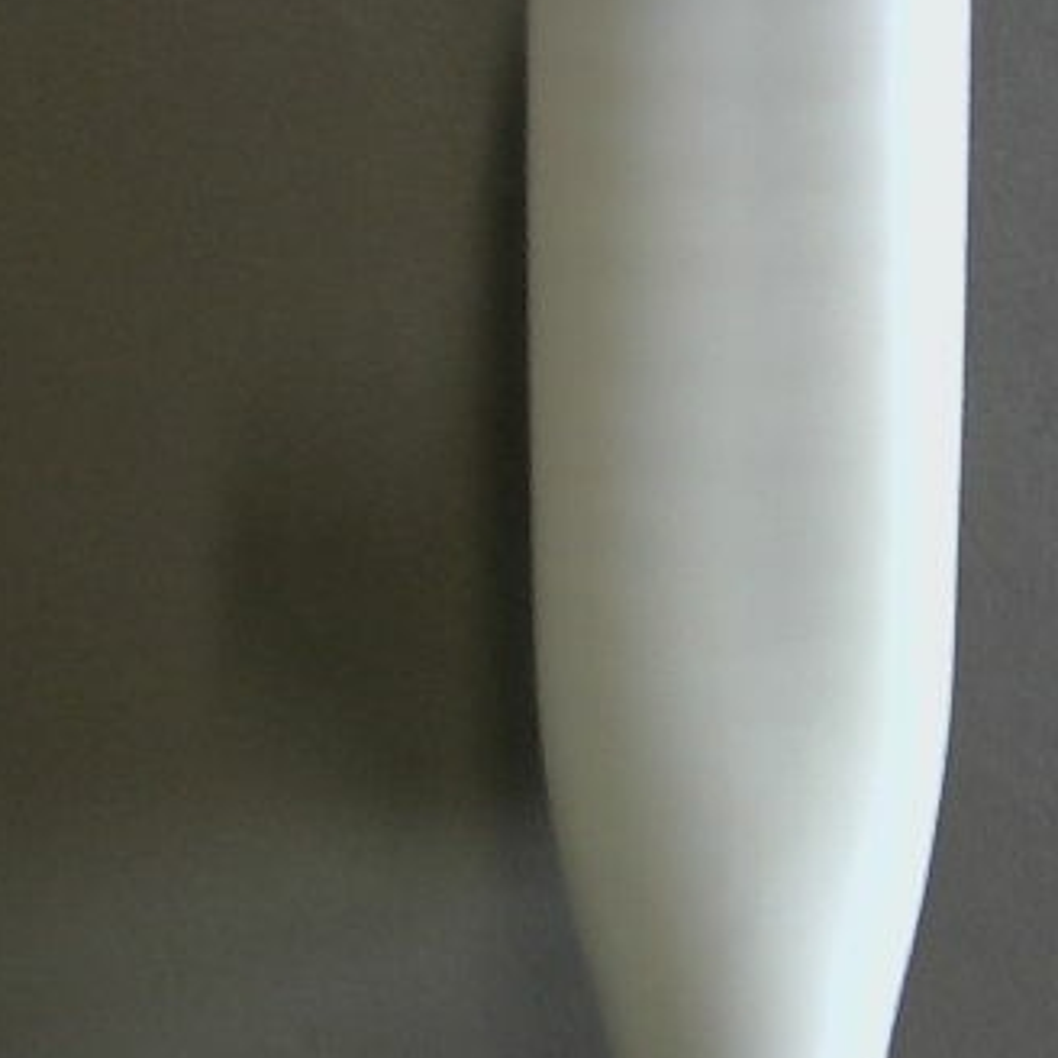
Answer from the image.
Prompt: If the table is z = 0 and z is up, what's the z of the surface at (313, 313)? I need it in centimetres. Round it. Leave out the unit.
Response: 0

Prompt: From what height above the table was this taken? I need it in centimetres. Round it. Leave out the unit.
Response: 20

